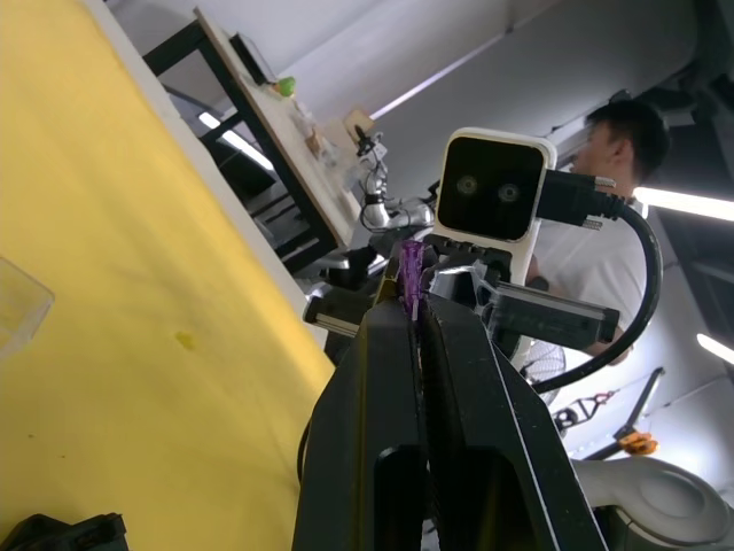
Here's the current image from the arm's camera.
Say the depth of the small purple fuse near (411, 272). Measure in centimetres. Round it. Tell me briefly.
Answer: Depth: 10 centimetres.
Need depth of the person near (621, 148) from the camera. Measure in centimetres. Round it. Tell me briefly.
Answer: About 102 centimetres.
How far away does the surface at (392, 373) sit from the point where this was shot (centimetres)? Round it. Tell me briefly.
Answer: Estimated at 7 centimetres.
